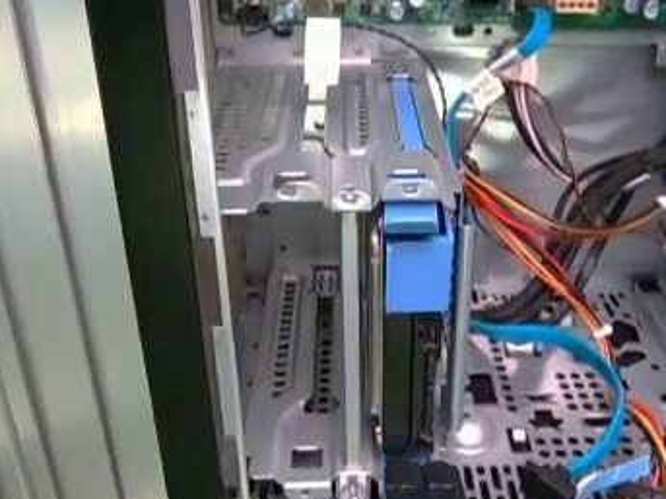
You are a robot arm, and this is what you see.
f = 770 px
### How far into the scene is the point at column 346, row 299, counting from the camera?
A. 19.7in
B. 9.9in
B

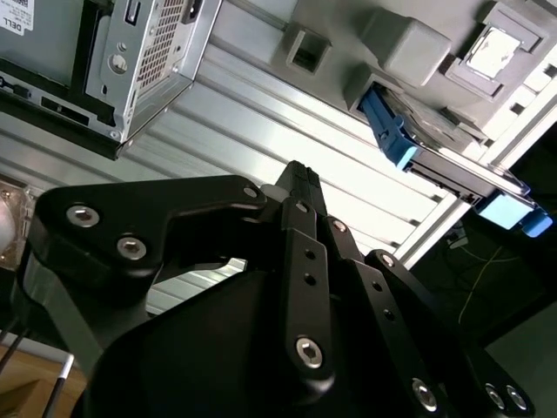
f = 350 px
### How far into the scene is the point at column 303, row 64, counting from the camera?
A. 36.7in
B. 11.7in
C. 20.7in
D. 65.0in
B

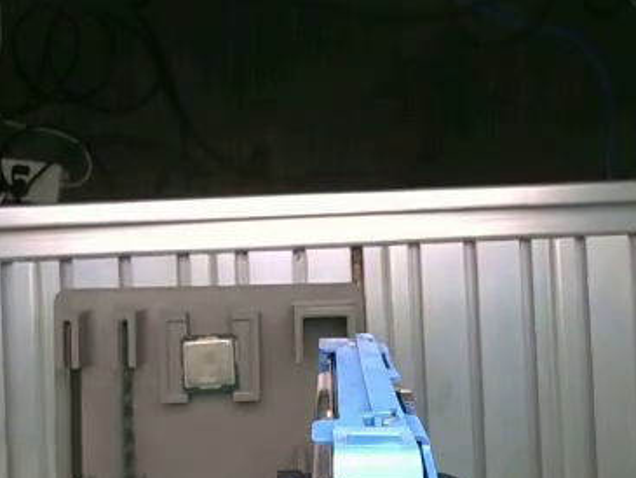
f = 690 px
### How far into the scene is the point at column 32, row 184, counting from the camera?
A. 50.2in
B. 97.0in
A

